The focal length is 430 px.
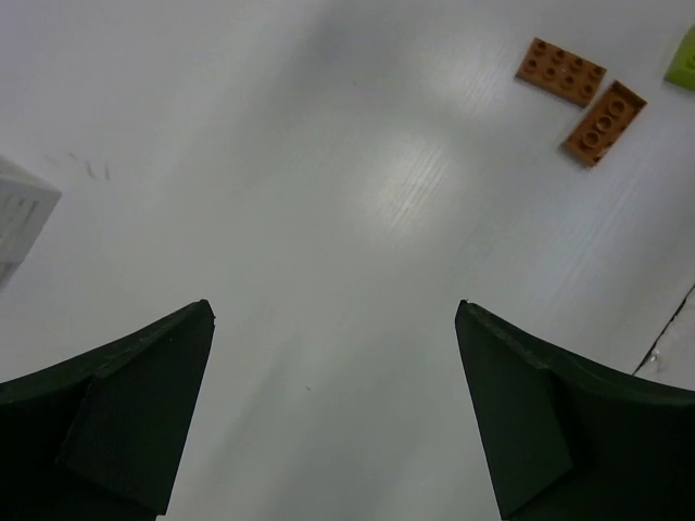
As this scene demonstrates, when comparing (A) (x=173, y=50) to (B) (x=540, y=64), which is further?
(A) (x=173, y=50)

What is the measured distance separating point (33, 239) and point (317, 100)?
0.282 meters

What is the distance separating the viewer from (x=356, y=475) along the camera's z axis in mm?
350

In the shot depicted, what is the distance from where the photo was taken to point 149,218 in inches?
14.67

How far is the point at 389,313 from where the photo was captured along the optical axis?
13.88 inches

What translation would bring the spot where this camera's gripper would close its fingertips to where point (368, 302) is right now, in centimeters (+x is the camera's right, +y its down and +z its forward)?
(2.1, 1.6, 20.5)

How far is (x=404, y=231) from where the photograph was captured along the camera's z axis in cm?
35.4

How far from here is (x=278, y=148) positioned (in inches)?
14.36

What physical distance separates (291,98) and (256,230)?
118 mm

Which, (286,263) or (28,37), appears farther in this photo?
(28,37)

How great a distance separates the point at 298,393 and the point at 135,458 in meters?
0.267

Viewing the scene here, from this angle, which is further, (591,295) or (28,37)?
(28,37)

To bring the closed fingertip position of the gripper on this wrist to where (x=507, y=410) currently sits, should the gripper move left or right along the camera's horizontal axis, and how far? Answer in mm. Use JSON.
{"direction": "right", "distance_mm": 45}

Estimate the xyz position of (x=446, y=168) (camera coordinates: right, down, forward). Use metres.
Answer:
(0.079, -0.076, 0.352)

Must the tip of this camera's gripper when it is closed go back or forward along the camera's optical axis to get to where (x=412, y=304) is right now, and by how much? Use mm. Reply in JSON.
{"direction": "forward", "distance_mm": 202}

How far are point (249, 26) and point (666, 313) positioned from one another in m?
0.421

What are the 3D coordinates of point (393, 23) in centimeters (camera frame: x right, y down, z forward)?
(3.6, -20.2, 36.0)

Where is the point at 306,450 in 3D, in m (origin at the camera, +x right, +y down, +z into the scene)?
(-0.038, 0.159, 0.354)

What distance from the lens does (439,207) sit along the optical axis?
13.86 inches

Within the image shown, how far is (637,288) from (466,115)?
196mm

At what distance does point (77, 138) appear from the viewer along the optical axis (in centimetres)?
38.1

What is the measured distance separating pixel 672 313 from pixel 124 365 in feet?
1.275

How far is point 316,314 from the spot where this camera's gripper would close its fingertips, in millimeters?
211

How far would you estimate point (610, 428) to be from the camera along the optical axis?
0.204ft

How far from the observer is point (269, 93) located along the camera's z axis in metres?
0.367
